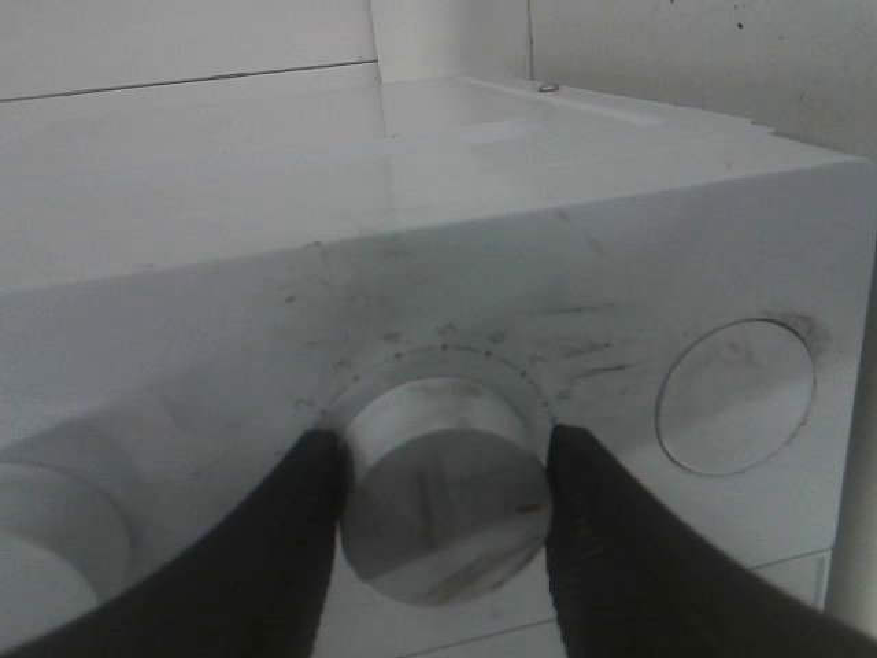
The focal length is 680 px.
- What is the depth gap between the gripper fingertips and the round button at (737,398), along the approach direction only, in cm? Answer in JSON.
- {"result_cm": 2}
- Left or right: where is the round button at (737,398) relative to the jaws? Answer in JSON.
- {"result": "right"}
